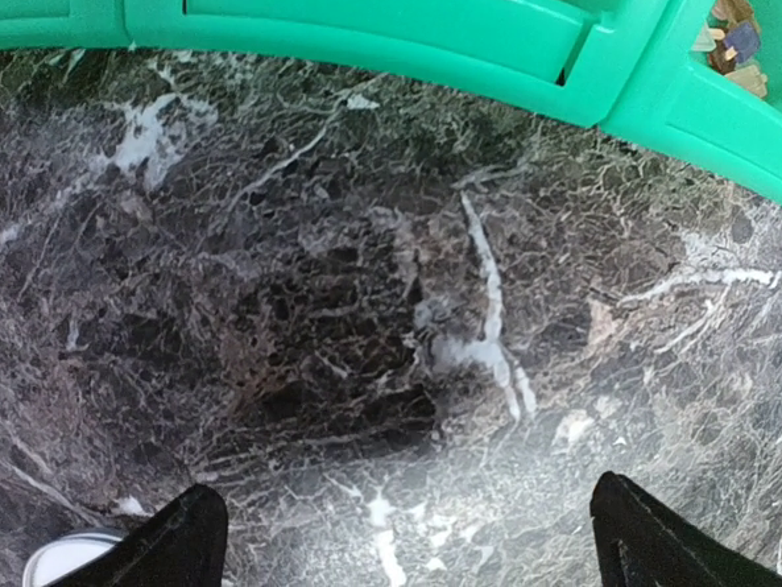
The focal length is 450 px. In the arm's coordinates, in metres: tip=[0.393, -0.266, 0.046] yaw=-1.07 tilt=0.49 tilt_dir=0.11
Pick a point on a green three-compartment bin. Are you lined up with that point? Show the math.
Green three-compartment bin: pixel (586, 49)
Spot straight below the gripper: (388, 460)
Gap right in the picture: about 0.041 m
Gap up in the picture: about 0.104 m
Picture right, in the arm's axes = (cos(yaw), sin(yaw)) = (cos(-1.07), sin(-1.07)) = (0.480, -0.877)
Picture up, in the arm's axes = (-sin(yaw), cos(yaw)) = (0.877, 0.480)
Move = gap right * picture right + gap up * picture up = 0.041 * (0.480, -0.877) + 0.104 * (0.877, 0.480) = (0.111, 0.014) m
New position = tip + move = (0.393, -0.266) + (0.111, 0.014) = (0.504, -0.252) m
Distance to move = sqrt(0.111^2 + 0.014^2) = 0.112 m
Lined up (within 0.02 m)? 0.112 >= 0.02, so no
